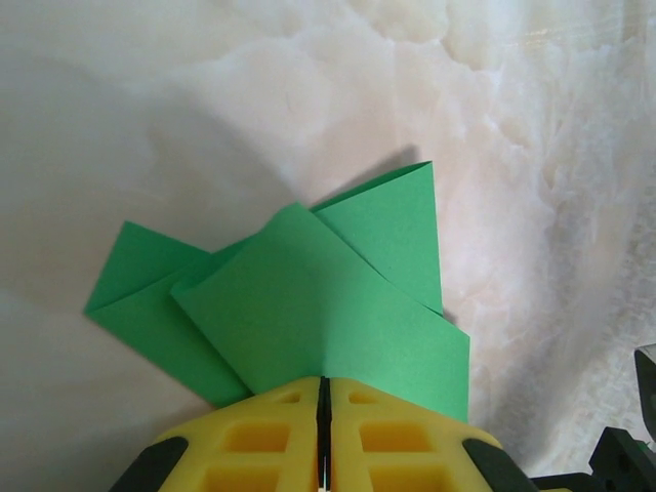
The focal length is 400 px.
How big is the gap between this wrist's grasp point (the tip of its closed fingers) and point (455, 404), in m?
0.06

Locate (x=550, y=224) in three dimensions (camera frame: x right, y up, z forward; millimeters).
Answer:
(93, 10, 162)

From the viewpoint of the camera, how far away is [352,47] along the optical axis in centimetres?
8.1

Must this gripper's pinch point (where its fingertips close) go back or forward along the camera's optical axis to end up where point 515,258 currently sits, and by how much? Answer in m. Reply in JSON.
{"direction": "forward", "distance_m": 0.054}

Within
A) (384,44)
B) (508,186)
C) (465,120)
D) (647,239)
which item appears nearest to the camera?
(384,44)

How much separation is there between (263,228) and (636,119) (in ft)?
0.72

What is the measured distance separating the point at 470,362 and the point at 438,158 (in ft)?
0.26

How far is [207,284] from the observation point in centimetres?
7.0

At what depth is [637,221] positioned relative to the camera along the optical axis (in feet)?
0.80

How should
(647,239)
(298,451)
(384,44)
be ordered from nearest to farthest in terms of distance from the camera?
(298,451), (384,44), (647,239)

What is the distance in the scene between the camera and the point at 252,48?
0.222 ft

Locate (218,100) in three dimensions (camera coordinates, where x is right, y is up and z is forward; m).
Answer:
(-0.017, 0.024, 0.066)

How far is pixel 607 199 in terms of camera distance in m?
0.20

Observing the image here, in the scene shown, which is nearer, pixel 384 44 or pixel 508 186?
pixel 384 44

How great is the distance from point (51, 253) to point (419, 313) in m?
0.09

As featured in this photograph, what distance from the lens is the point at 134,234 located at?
0.204 feet

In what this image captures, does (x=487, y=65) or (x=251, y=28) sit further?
(x=487, y=65)

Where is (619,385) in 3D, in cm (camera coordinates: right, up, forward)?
(23.7, -10.8, 31.6)

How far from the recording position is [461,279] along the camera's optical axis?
12.7 centimetres

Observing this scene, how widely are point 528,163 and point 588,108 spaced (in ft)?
0.17

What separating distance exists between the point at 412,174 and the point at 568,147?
0.10m

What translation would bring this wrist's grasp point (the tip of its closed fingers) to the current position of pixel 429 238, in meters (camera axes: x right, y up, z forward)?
(0.027, 0.037, 0.011)

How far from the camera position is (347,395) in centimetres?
8.1

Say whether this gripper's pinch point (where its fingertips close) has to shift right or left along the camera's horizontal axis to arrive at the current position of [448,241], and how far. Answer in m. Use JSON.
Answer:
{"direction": "right", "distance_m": 0.036}

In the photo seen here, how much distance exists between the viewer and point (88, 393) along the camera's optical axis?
0.06 m

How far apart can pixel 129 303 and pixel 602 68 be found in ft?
0.63
